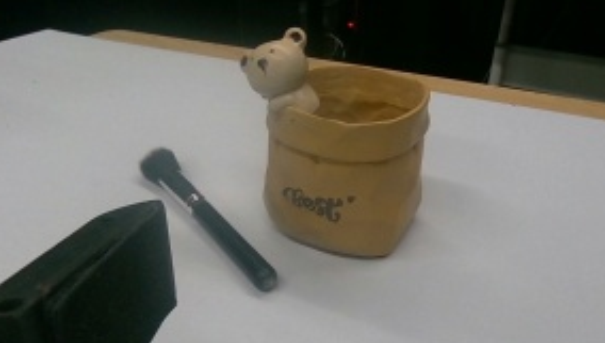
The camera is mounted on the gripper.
In this picture, how far from the camera is the pot located at (348, 160)?
Options: 20.2 centimetres | 41.6 centimetres
-> 20.2 centimetres
Which is closer to where the photo was taken from, the surface at (554, 113) or the surface at (407, 24)?
Options: the surface at (554, 113) | the surface at (407, 24)
-> the surface at (554, 113)
I want the one farther from the camera, the surface at (369, 205) or the surface at (77, 154).
Options: the surface at (77, 154) | the surface at (369, 205)
-> the surface at (77, 154)
Need depth of the surface at (414, 209) from the camera.
Options: 53.0 centimetres | 16.1 centimetres | 24.0 centimetres | 35.7 centimetres
-> 24.0 centimetres
